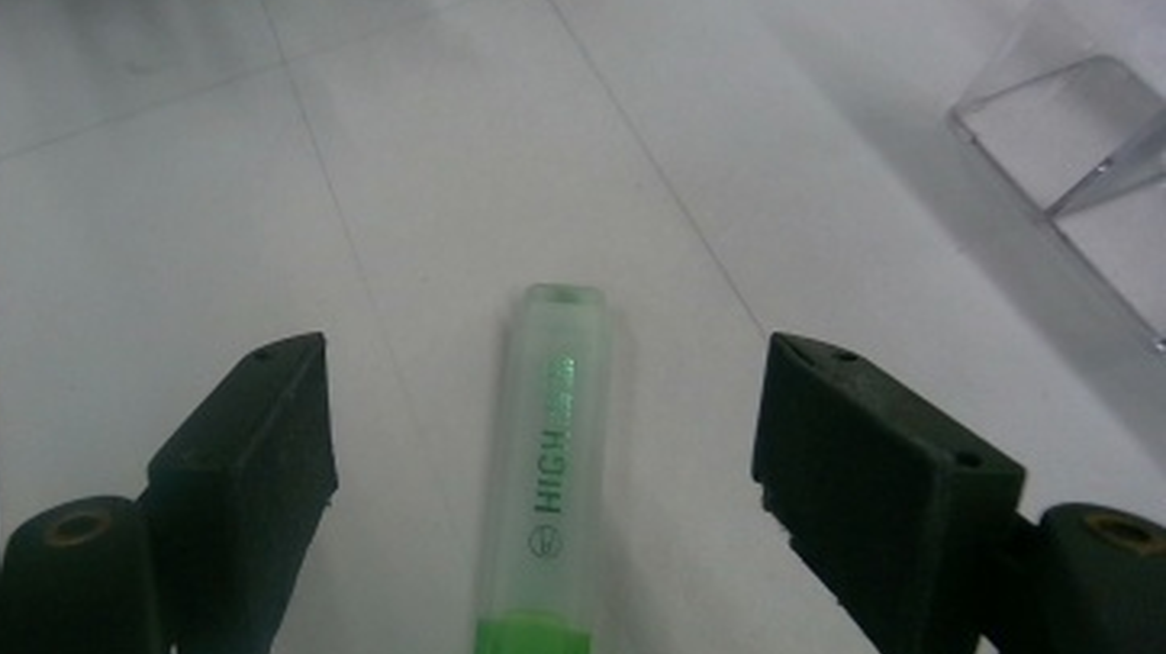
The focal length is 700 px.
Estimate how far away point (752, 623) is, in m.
0.15
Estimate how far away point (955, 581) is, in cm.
6.9
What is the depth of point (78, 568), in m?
0.06
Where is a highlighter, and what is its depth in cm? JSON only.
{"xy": [533, 636], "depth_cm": 14.2}
